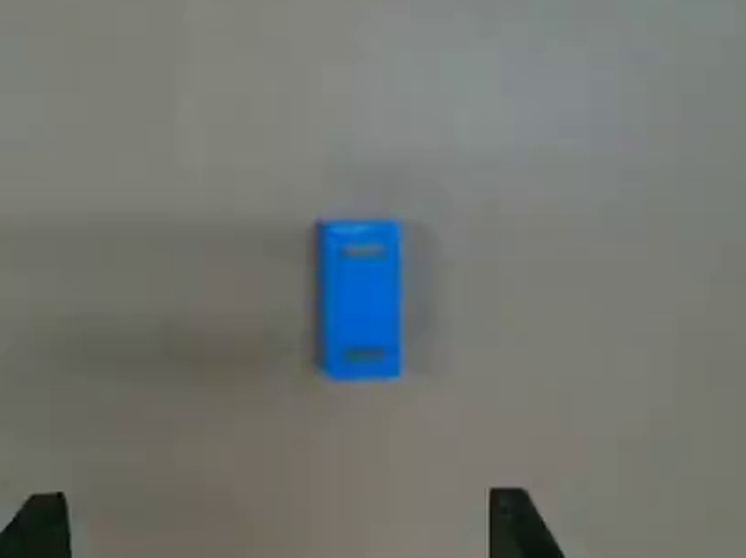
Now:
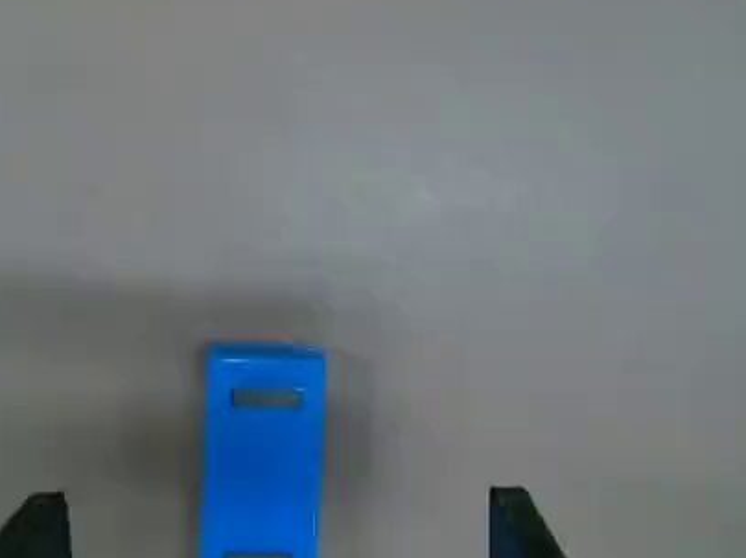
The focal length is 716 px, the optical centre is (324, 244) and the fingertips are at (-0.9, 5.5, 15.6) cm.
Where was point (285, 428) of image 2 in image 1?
[376, 270]
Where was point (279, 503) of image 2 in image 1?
[375, 321]
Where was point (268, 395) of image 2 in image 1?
[363, 251]
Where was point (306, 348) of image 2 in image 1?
[386, 220]
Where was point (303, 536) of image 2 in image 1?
[392, 339]
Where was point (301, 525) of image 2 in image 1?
[390, 332]
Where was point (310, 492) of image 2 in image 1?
[396, 310]
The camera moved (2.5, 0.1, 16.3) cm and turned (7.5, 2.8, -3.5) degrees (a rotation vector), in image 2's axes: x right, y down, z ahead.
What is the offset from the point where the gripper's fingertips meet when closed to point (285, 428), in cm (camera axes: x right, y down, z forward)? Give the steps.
Match in image 1: (376, 270)
Lens distortion: small
Corrected for the turn = (376, 270) rotated by (-7.5, -2.8, 3.5) degrees = (337, 367)
Shift in y = 367 - 428 = -61 px
Pixels from centre = 367 - 244 = 123 px
Depth = (focal length * move down - pixels from centre * move ahead) / shift = (716 * 0.1 - 123 * 16.3) / (-61) = (71.6 - 2004.9) / (-61) = -1933.3 / (-61) = 31.7 cm
Right of the camera = (x - centre x) * depth / focal length = (285 - 324) * 31.7 / 716 = -1.7 cm
Down from the camera = (y - centre y) * depth / focal length = (428 - 244) * 31.7 / 716 = 8.1 cm
Offset = (right, down, depth) - fingertips = (-1.7, 8.1, 31.7) - (-0.9, 5.5, 15.6) = (-0.8, 2.6, 16.1) cm
Between the fingers? no
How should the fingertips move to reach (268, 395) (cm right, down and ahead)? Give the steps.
Match in image 1: (363, 251)
Lens distortion: small
Corrected for the turn = (363, 251) rotated by (-7.5, -2.8, 3.5) degrees = (325, 347)
Shift in x = 325 - 268 = 57 px
Pixels from centre = 325 - 324 = 1 px
Depth = (focal length * move right - pixels from centre * move ahead) / shift = (716 * 2.5 - 1 * 16.3) / 57 = (1790 - 16.3) / 57 = 1773.7 / 57 = 31.1 cm
Right of the camera = (x - centre x) * depth / focal length = (268 - 324) * 31.1 / 716 = -2.4 cm
Down from the camera = (y - centre y) * depth / focal length = (395 - 244) * 31.1 / 716 = 6.6 cm
Offset = (right, down, depth) - fingertips = (-2.4, 6.6, 31.1) - (-0.9, 5.5, 15.6) = (-1.5, 1.1, 15.5) cm
Between the fingers? no
